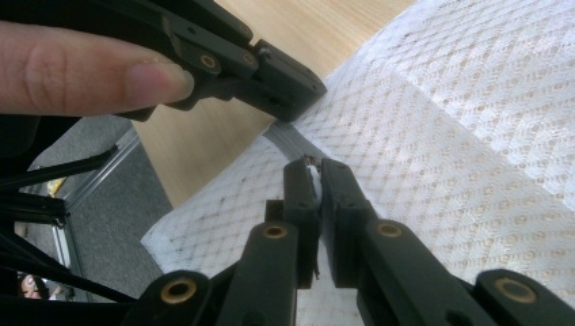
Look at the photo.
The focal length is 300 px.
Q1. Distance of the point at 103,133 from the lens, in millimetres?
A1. 1221 mm

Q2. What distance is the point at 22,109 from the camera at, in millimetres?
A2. 68 mm

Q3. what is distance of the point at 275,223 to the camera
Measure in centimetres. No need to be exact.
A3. 7 cm

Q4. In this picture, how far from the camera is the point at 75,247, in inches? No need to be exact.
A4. 44 in

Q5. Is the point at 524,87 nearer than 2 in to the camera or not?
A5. no

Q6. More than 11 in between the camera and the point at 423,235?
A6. no

